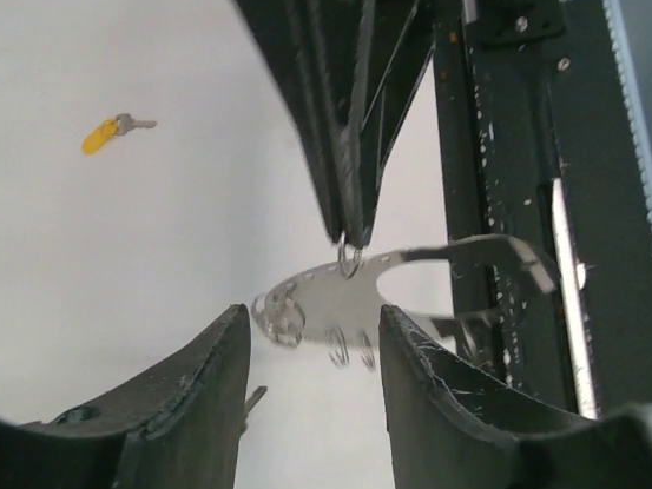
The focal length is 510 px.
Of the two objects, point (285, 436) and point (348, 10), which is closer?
point (348, 10)

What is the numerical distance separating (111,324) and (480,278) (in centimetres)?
34.4

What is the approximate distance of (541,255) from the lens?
15.88 inches

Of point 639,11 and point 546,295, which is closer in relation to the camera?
point 546,295

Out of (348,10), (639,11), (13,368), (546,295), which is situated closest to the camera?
(348,10)

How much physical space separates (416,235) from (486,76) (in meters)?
0.160

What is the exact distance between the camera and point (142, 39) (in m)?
0.583

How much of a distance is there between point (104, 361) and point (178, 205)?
16.5 centimetres

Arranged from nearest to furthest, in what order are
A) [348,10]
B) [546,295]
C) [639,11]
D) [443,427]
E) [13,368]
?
[443,427], [348,10], [546,295], [639,11], [13,368]

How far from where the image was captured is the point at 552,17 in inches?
17.89

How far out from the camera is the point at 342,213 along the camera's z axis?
16.0cm

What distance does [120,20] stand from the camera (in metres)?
0.601

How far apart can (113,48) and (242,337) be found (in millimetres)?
576

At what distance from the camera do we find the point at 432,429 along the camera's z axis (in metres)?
0.077

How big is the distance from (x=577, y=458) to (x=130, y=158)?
55.8 centimetres

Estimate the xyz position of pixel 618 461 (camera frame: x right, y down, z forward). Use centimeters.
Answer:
(2.0, 1.5, 3.4)

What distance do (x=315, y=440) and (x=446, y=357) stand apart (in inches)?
13.12

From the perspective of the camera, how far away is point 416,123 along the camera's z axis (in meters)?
0.468

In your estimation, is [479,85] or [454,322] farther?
[479,85]

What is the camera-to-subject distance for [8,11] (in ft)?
2.157

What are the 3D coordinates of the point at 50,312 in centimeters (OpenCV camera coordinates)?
(-27.9, 6.9, 50.6)

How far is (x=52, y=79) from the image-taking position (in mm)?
601

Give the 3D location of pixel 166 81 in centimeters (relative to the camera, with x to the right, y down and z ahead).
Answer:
(-17.5, -17.8, 55.5)
